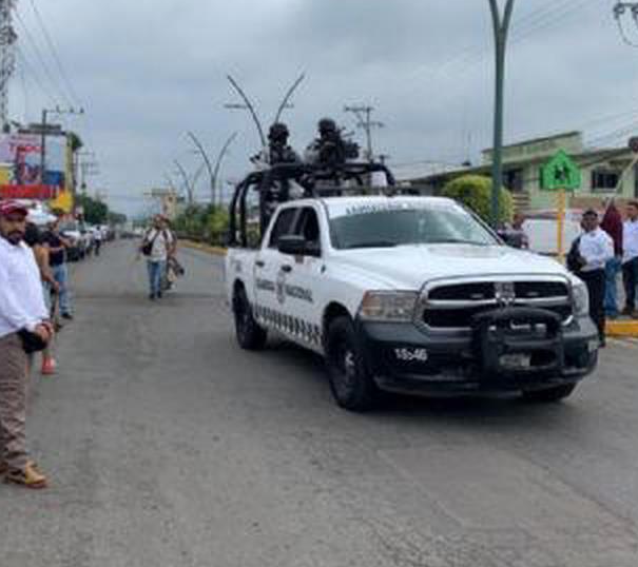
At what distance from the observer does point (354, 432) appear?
847cm

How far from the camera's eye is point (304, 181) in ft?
49.4

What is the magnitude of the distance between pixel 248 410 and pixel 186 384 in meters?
1.64

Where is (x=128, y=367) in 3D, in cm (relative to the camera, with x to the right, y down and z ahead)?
(-213, 94, 1214)

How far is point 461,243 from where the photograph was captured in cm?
1018

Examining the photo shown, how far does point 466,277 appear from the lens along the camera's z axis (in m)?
8.56

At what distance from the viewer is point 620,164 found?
186ft

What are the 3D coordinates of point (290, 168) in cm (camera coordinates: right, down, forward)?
(-38, -154, 1452)

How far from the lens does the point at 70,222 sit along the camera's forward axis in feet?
162

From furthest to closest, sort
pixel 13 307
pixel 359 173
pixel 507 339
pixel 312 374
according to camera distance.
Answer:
pixel 359 173 > pixel 312 374 > pixel 507 339 > pixel 13 307

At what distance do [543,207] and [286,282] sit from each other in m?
49.2

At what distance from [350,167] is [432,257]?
560 centimetres

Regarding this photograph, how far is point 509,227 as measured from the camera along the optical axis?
30312mm

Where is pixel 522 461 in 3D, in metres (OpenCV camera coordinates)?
(1.39, 1.21, 7.62)

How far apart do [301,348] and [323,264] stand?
3.68 meters

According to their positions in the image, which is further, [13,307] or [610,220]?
[610,220]

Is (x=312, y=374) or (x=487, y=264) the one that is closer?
(x=487, y=264)

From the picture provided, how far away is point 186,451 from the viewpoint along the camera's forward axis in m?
7.81

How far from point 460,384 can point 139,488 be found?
2805 mm

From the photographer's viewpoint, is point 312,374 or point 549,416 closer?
point 549,416

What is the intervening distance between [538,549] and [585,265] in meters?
8.68

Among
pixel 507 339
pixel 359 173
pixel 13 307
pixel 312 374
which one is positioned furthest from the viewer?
pixel 359 173

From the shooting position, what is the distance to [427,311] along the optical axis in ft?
28.2
